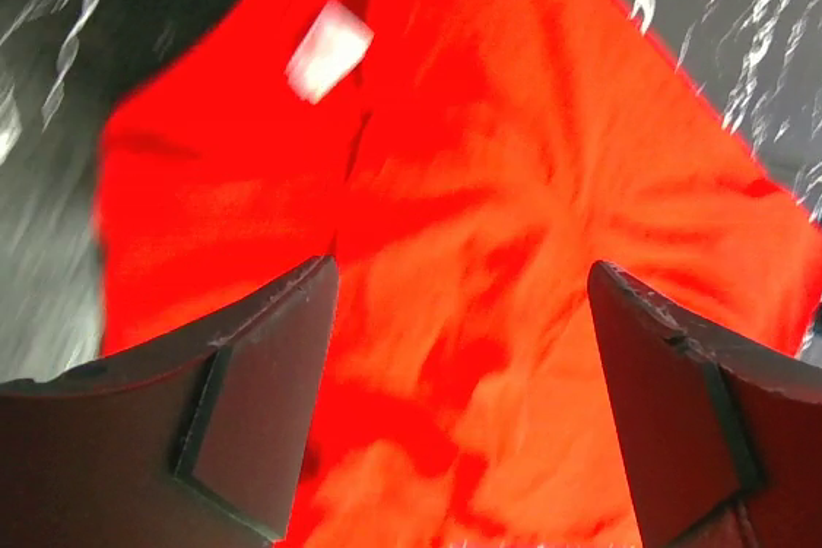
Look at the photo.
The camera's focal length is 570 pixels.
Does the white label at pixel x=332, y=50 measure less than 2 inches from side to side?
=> yep
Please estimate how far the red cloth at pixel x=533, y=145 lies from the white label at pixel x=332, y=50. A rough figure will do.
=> 5 inches
